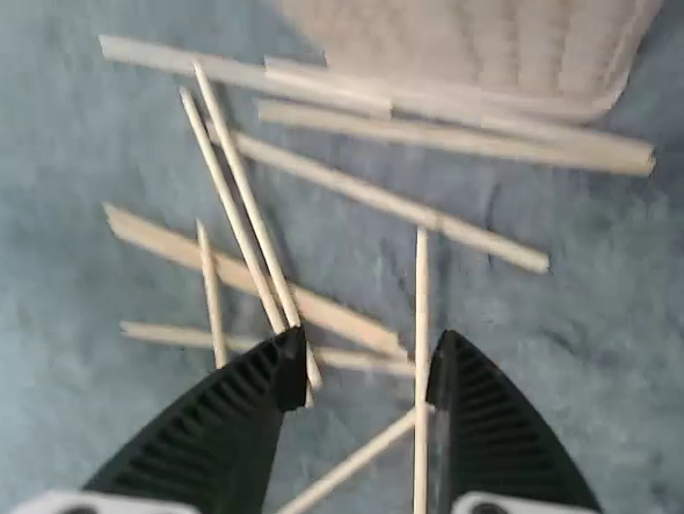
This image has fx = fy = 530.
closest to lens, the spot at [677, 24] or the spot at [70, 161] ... spot at [677, 24]
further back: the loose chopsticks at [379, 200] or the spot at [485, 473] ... loose chopsticks at [379, 200]
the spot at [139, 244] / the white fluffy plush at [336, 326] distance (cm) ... Not found.
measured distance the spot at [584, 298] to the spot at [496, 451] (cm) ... 16.4
